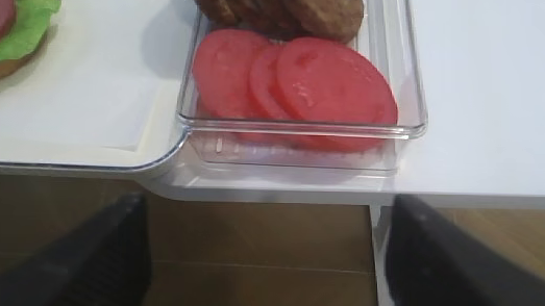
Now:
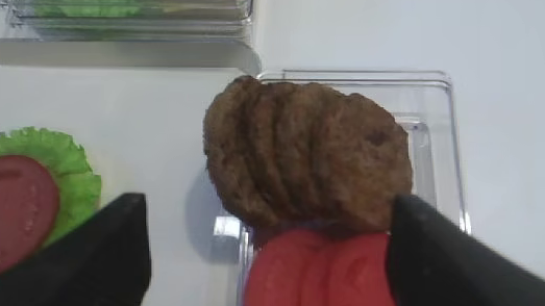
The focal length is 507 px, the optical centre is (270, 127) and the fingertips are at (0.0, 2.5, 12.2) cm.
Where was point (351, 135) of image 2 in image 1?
out of view
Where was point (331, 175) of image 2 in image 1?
out of view
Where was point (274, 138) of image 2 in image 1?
out of view
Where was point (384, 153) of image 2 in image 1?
out of view
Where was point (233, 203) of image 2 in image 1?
out of view
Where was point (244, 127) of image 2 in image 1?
out of view
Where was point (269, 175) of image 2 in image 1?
out of view
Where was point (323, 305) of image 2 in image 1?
[272, 80]
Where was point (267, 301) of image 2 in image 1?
[215, 70]
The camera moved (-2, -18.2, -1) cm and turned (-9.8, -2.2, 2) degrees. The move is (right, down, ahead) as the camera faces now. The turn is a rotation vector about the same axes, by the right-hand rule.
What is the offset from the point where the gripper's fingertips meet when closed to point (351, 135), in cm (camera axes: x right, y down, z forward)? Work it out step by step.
In image 1: out of view, so can't triangulate
Estimated depth ≈ 32.8 cm
Right of the camera = (x − centre x) × depth ÷ focal length = (351 − 270) × 32.8 ÷ 507 = 5.2 cm
Down from the camera = (y − centre y) × depth ÷ focal length = (135 − 127) × 32.8 ÷ 507 = 0.5 cm
Offset = (right, down, depth) − fingertips = (5.2, 0.5, 32.8) − (0.0, 2.5, 12.2) = (5.2, -2.0, 20.6) cm
Between the fingers? no
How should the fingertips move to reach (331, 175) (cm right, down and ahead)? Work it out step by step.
In image 1: out of view, so can't triangulate
Estimated depth ≈ 30.6 cm
Right of the camera = (x − centre x) × depth ÷ focal length = (331 − 270) × 30.6 ÷ 507 = 3.7 cm
Down from the camera = (y − centre y) × depth ÷ focal length = (175 − 127) × 30.6 ÷ 507 = 2.9 cm
Offset = (right, down, depth) − fingertips = (3.7, 2.9, 30.6) − (0.0, 2.5, 12.2) = (3.7, 0.4, 18.4) cm
Between the fingers? no
